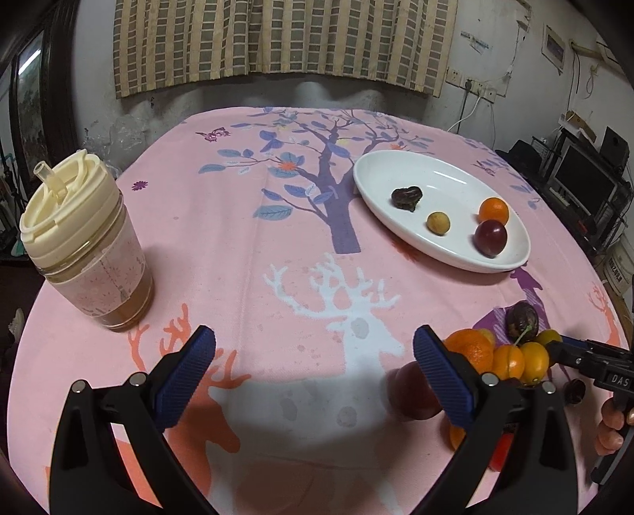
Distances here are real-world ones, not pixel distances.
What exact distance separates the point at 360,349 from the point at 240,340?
0.272 feet

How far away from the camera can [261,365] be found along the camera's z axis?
0.15 meters

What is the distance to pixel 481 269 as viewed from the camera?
187 millimetres

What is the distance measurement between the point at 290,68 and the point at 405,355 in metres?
0.93

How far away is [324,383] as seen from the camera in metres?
0.14

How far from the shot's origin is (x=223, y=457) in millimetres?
101

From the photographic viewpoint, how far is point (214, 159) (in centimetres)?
32.6

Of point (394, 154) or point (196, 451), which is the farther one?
point (394, 154)

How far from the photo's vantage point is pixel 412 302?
18.9cm

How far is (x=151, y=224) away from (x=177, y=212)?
0.109ft

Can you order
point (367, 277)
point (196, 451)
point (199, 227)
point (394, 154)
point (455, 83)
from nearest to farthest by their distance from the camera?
point (196, 451)
point (367, 277)
point (199, 227)
point (394, 154)
point (455, 83)

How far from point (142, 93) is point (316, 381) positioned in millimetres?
1292

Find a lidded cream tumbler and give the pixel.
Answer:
(85, 246)

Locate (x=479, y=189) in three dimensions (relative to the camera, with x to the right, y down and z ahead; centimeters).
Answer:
(27.1, -11.7, 32.0)

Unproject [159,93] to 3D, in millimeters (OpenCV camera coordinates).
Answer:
(-691, -754, 736)

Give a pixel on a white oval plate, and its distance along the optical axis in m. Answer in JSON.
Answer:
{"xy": [379, 166], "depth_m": 0.320}

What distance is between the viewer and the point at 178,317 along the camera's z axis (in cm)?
15.9

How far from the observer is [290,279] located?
0.641 feet
